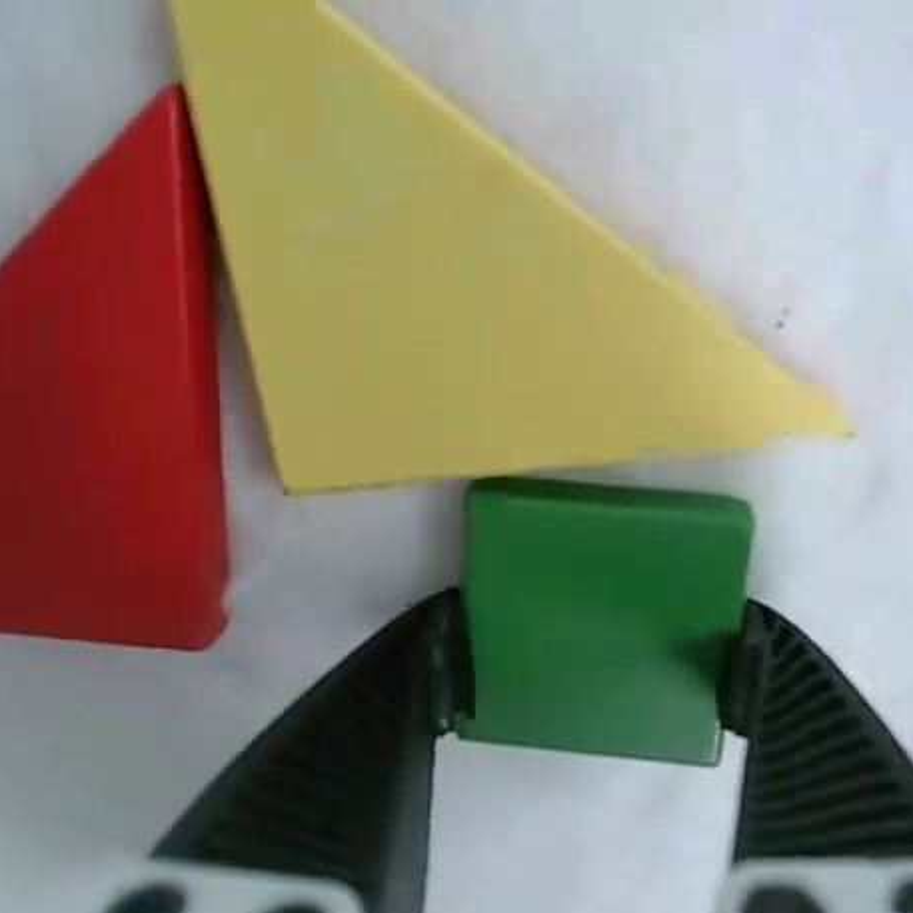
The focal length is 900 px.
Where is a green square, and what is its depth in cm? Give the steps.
Location: (602, 602)
Opposite edges: (463, 605), (731, 633)
Size in pixels = √((731 - 463)² + (633 - 605)²) = 269 px
Actual size ≈ 3.6 cm
Depth = focal length · actual size / size in pixels = 900 · 3.6 / 269 = 12.0 cm
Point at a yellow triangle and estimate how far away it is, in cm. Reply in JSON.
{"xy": [434, 300], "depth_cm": 10.5}
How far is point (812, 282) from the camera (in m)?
0.110
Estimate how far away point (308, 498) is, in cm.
12.2
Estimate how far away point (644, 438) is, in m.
0.110
